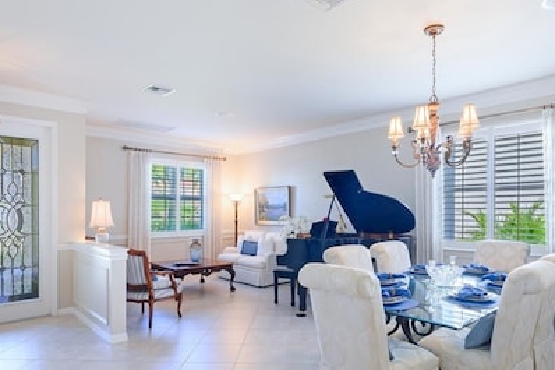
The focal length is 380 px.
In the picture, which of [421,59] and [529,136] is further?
[529,136]

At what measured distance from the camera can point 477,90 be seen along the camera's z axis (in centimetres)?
469

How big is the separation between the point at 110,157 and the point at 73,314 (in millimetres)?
3100

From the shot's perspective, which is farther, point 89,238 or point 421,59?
point 89,238

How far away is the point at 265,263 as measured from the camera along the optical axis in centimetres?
671

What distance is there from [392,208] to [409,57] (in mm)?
2046

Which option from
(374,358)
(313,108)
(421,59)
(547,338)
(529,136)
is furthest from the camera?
(313,108)

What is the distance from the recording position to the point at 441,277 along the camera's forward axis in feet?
10.1

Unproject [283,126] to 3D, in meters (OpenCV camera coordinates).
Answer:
(0.11, -1.02, 6.72)

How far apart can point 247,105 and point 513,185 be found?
3.56m

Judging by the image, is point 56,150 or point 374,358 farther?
point 56,150

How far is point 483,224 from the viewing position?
488 cm

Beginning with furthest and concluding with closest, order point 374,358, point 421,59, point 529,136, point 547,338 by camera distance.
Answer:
point 529,136 > point 421,59 > point 547,338 > point 374,358

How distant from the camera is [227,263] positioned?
6.64 m

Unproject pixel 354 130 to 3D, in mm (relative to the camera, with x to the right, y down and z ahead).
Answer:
(1286, -898, 6358)

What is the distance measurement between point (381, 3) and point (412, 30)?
1.76ft

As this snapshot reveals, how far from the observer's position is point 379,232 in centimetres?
523

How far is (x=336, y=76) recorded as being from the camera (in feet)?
13.7

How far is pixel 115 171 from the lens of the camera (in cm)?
719

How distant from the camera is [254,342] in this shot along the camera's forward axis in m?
3.99

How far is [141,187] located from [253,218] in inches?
97.0

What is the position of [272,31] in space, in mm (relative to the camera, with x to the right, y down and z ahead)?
(-38, -1234, 3107)

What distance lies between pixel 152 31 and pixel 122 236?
4.99 metres
